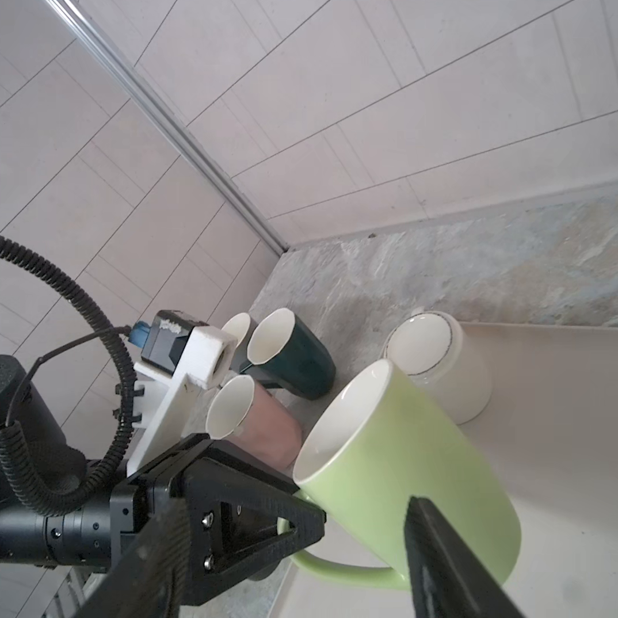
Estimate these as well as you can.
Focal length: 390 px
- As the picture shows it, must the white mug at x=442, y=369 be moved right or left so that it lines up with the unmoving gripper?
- left
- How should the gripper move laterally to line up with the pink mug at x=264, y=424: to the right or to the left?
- left
